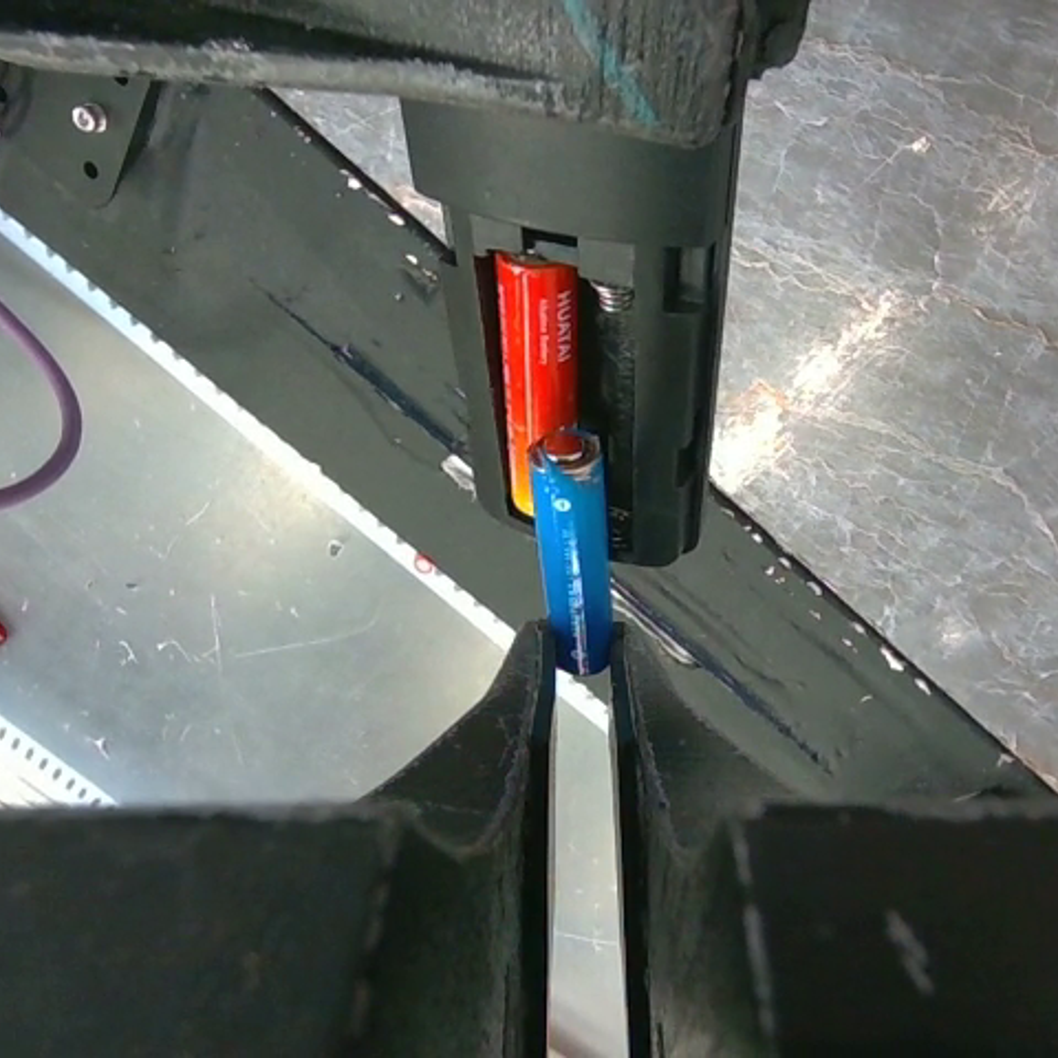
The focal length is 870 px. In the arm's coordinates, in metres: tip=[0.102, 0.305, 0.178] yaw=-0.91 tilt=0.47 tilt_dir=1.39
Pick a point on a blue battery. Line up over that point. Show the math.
Blue battery: at (567, 461)
Where the gripper would land: (744, 340)
Offset right in the image ≈ 0.005 m, after correcting for the viewing angle (in raw pixels, the point is left of the landing spot)
Offset up in the image ≈ 0.043 m, after correcting for the viewing angle (in raw pixels, the point is below the landing spot)
Image right, in the arm's axes = (cos(yaw), sin(yaw)) = (cos(-0.91), sin(-0.91)) = (0.614, -0.790)
Image up, in the arm's axes = (-sin(yaw), cos(yaw)) = (0.790, 0.614)
Move = offset right · image right + offset up · image up = 0.005 · (0.614, -0.790) + 0.043 · (0.790, 0.614) = (0.037, 0.022) m
Target = tip + move = (0.102, 0.305) + (0.037, 0.022) = (0.139, 0.327) m
Length of the move = √(0.037² + 0.022²) = 0.043 m
Lined up before the move (within 0.02 m)? 0.043 ≥ 0.02, so no
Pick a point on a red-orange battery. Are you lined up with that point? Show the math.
Red-orange battery: at (538, 292)
Where the gripper would land: (744, 340)
Offset right in the image ≈ 0.000 m
Offset up in the image ≈ 0.063 m
Image right, in the arm's axes = (cos(yaw), sin(yaw)) = (cos(-0.91), sin(-0.91)) = (0.614, -0.790)
Image up, in the arm's axes = (-sin(yaw), cos(yaw)) = (0.790, 0.614)
Move = offset right · image right + offset up · image up = 0.000 · (0.614, -0.790) + 0.063 · (0.790, 0.614) = (0.050, 0.039) m
Target = tip + move = (0.102, 0.305) + (0.050, 0.039) = (0.152, 0.344) m
Length of the move = √(0.050² + 0.039²) = 0.063 m
Lined up (within 0.02 m)? 0.063 ≥ 0.02, so no
